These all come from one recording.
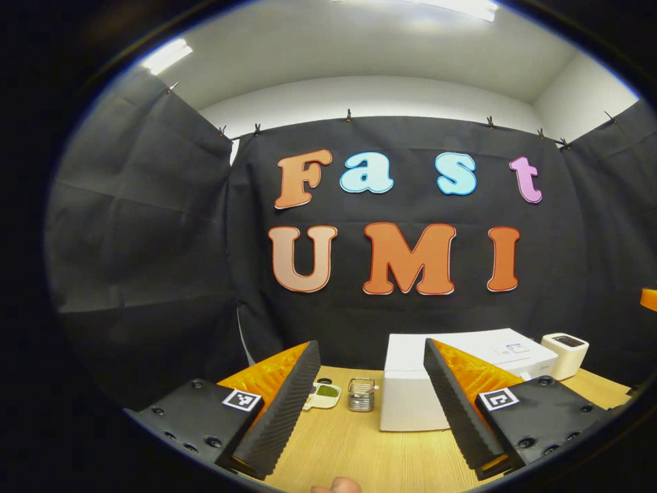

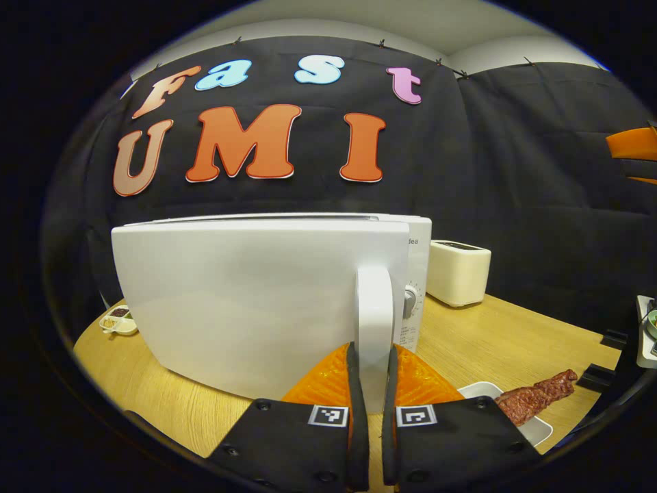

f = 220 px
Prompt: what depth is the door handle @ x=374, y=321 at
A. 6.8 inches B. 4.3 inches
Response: B. 4.3 inches

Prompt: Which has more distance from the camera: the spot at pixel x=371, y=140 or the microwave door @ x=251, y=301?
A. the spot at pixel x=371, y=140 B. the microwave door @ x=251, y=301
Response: A. the spot at pixel x=371, y=140

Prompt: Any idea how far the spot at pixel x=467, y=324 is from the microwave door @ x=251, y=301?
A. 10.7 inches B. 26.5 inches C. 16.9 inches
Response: C. 16.9 inches

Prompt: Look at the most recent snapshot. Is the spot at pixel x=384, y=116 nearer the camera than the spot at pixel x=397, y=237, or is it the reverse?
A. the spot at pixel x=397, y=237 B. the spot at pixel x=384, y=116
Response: A. the spot at pixel x=397, y=237

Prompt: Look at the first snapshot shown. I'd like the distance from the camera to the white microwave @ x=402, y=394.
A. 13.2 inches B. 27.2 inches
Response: A. 13.2 inches

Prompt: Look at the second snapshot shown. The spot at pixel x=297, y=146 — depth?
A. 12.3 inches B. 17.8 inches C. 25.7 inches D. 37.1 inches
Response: C. 25.7 inches

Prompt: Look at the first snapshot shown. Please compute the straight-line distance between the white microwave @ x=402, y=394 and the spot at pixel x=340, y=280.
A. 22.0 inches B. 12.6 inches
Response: A. 22.0 inches

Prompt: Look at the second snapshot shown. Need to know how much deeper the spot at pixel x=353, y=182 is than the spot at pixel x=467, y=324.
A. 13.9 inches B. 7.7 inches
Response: A. 13.9 inches

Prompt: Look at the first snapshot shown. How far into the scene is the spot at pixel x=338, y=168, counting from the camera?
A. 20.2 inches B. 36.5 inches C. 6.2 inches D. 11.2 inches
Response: B. 36.5 inches

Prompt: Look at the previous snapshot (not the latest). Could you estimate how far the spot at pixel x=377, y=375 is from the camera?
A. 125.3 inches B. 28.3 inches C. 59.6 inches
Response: B. 28.3 inches

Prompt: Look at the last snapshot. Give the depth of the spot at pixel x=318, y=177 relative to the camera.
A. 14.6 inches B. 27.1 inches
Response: B. 27.1 inches

